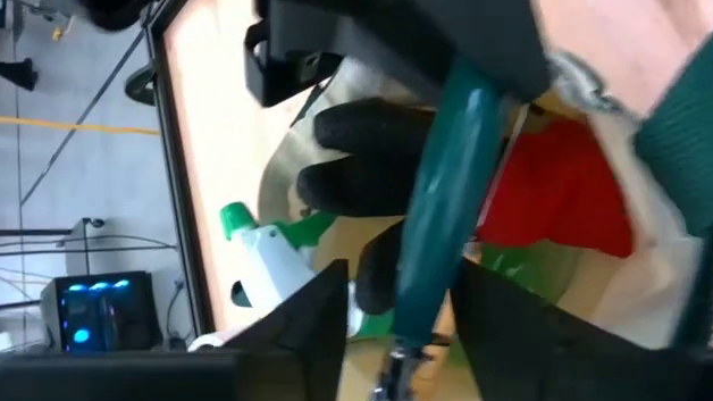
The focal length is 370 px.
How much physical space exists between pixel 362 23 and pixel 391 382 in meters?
0.10

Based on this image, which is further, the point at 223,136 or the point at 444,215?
the point at 223,136

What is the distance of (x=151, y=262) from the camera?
7.808ft

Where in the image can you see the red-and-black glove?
[553,184]

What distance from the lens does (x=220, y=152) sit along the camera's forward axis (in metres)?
0.45

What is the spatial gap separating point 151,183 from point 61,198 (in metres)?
1.75

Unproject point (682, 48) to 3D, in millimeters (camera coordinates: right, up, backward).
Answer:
(178, 83, -197)

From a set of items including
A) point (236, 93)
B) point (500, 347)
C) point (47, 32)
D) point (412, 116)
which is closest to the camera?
point (500, 347)

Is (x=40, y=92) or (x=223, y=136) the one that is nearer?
(x=223, y=136)

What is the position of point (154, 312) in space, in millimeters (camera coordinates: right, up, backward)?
(-1281, -715, -2328)

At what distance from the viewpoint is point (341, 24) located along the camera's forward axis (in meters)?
0.11

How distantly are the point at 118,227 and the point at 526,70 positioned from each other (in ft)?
10.41

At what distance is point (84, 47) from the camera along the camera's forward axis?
333.1 centimetres

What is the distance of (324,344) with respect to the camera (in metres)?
0.07

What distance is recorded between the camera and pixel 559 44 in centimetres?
23.4

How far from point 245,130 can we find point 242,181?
0.06 m

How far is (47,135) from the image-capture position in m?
3.59

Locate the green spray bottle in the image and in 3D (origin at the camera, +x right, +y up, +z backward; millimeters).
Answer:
[262, 243], at (-41, -19, -163)

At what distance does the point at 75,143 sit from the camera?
3357mm
